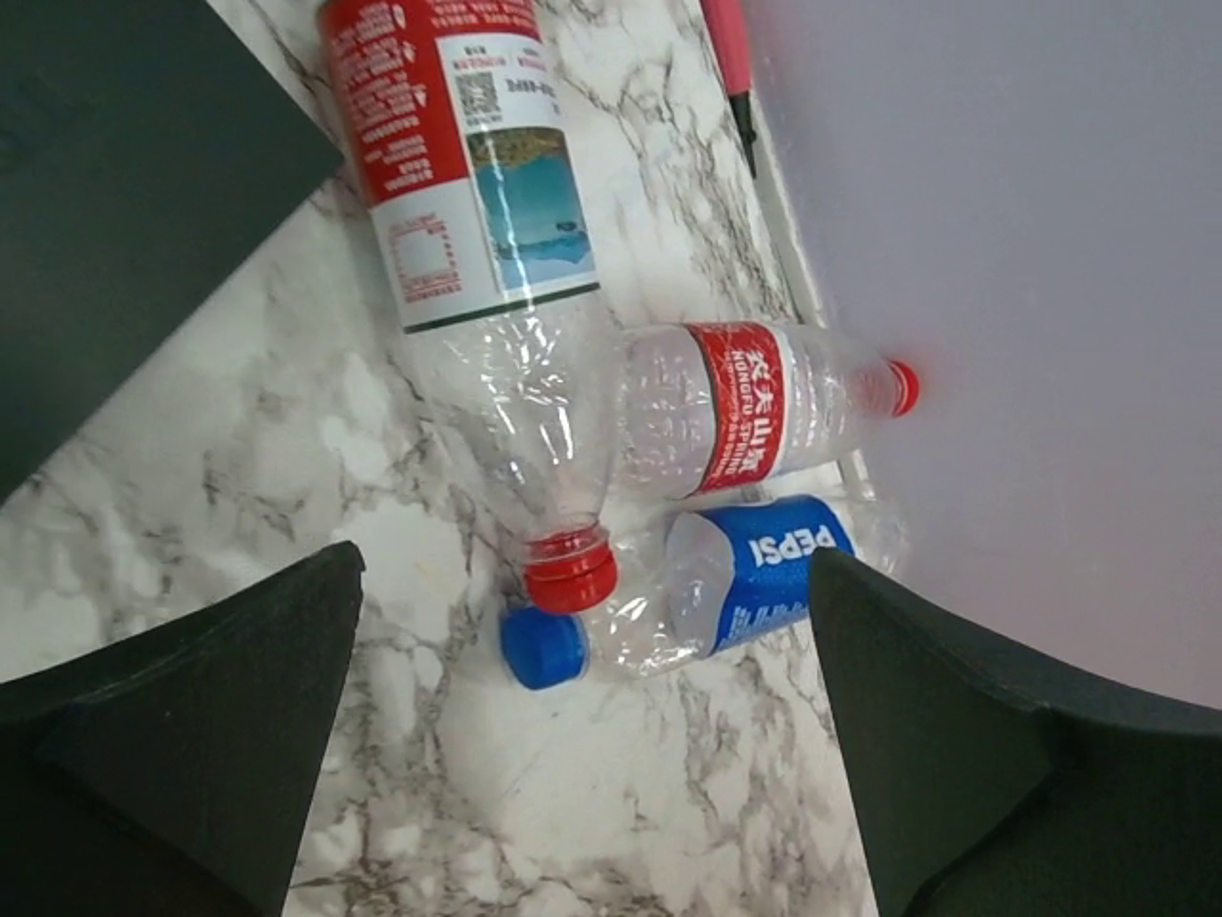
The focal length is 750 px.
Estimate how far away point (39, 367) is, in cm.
16.8
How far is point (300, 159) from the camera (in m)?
0.203
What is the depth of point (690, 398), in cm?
28.0
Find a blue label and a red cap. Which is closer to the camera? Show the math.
Blue label: pixel (774, 539), depth ≈ 33.0 cm
Red cap: pixel (575, 574), depth ≈ 25.2 cm
Depths: 25.2 < 33.0
Answer: red cap
